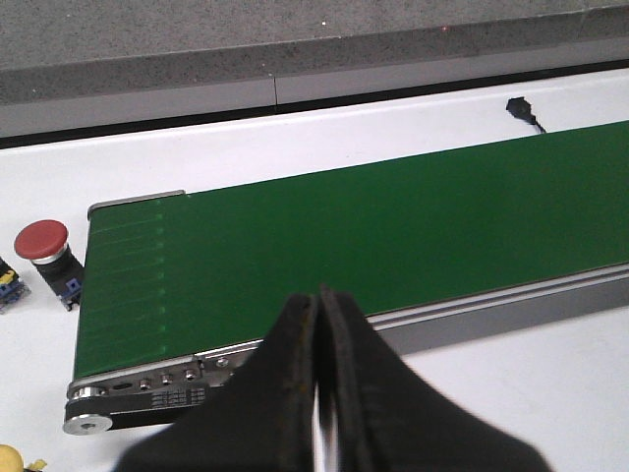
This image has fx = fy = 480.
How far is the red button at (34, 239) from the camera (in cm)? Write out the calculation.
Actual size ≈ 3.8 cm
Edges: (16, 239), (66, 239)
Apparent size = 66 − 16 = 50 px
Distance = focal length × actual size ÷ apparent size = 480 × 3.8 ÷ 50 = 36.5 cm
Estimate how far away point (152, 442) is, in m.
0.060
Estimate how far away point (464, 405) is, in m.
0.359
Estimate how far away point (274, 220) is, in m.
0.391
